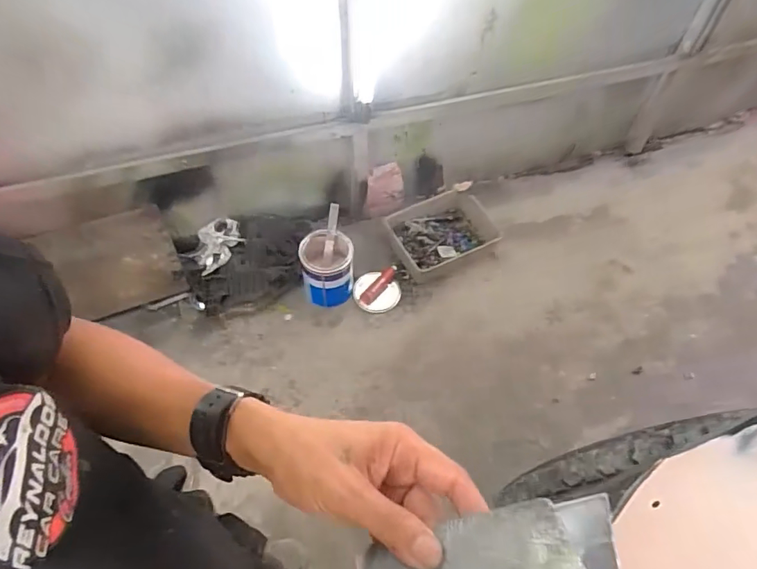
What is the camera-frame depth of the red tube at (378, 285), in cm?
181.0
